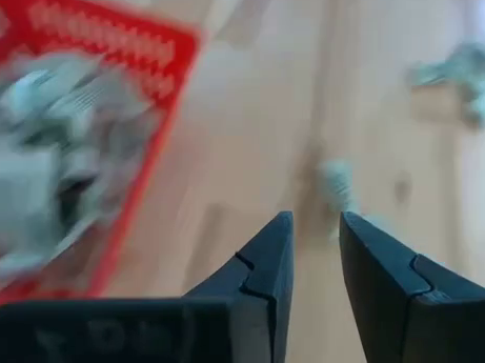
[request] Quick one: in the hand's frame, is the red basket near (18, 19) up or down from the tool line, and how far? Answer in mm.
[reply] 69 millimetres up
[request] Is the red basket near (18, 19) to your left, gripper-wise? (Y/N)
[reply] Y
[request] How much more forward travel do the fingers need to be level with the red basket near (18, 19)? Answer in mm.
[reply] about 110 millimetres
